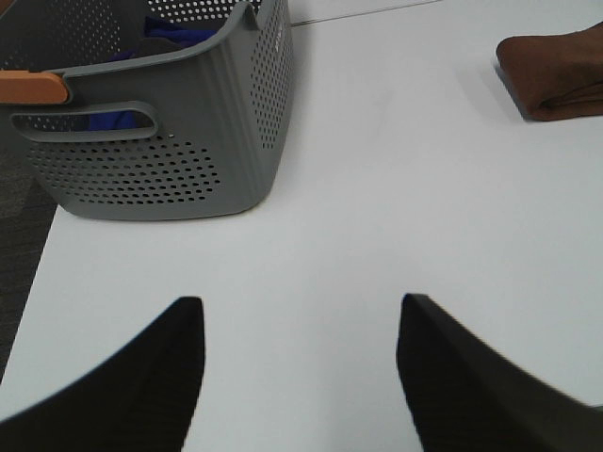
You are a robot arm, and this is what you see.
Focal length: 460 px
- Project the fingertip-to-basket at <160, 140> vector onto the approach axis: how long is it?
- ~0.277 m
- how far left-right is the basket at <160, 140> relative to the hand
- Left by 0.110 m
